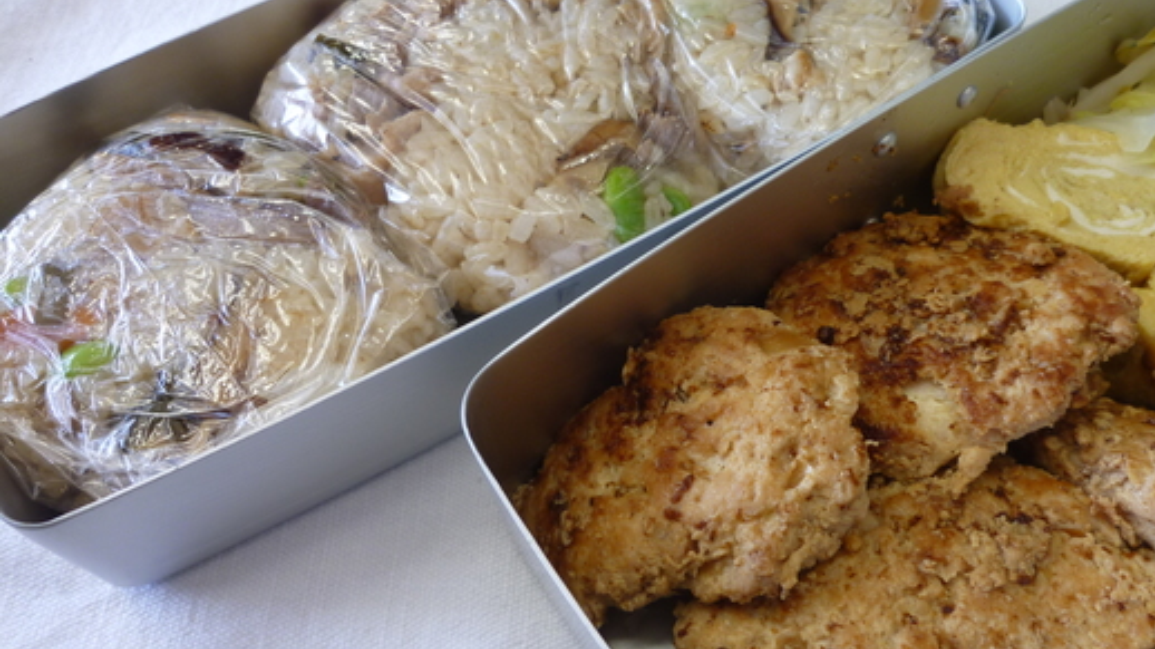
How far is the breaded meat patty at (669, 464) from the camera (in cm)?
18.6
